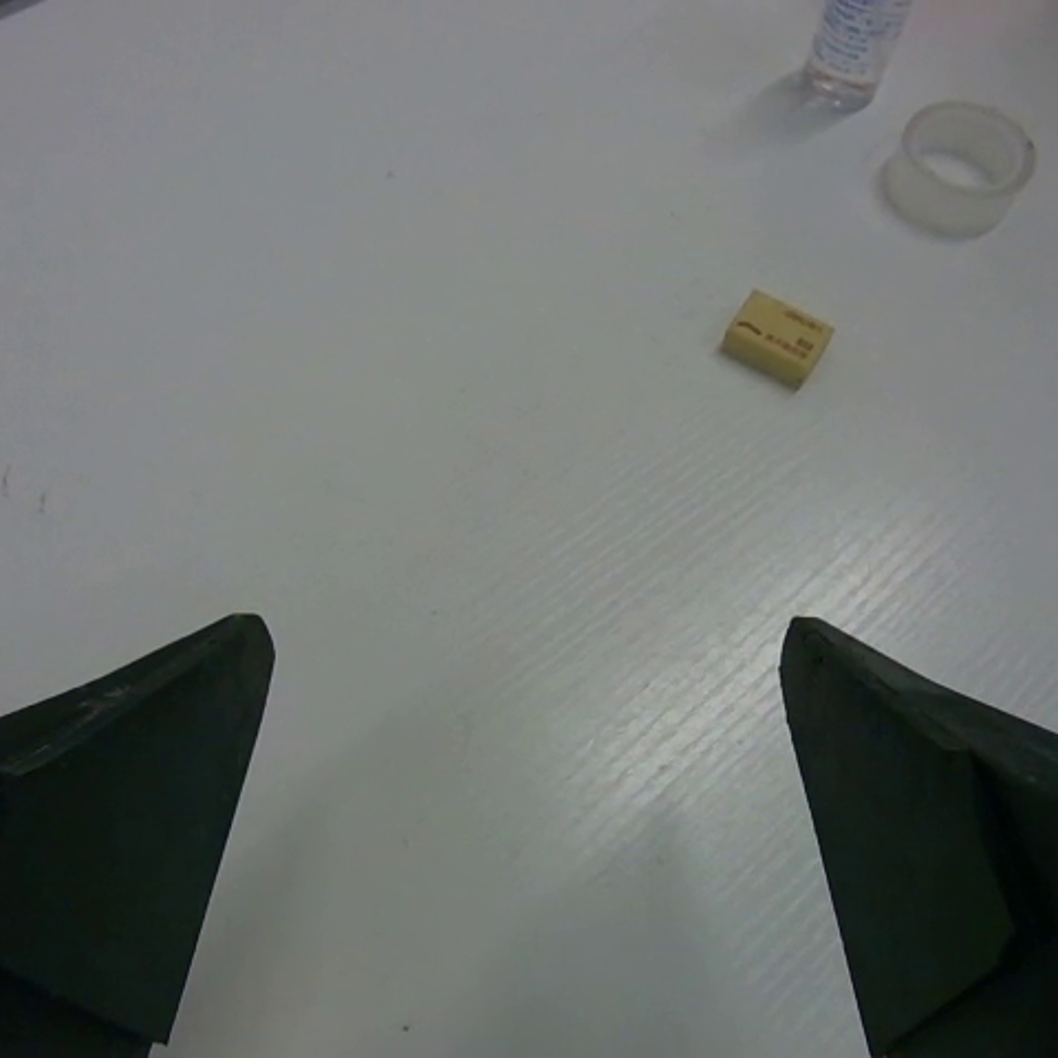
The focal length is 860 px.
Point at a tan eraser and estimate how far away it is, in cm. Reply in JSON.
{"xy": [772, 336], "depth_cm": 29.4}
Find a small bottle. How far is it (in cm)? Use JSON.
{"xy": [860, 31], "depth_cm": 32.6}
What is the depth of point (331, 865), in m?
0.236
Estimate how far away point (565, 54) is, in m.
0.365
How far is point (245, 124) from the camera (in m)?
0.347
